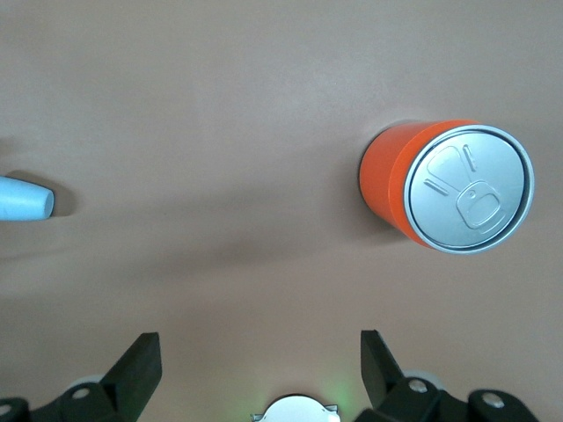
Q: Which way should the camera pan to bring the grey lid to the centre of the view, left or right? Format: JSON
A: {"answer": "right"}
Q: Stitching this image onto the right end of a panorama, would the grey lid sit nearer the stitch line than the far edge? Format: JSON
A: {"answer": "no"}
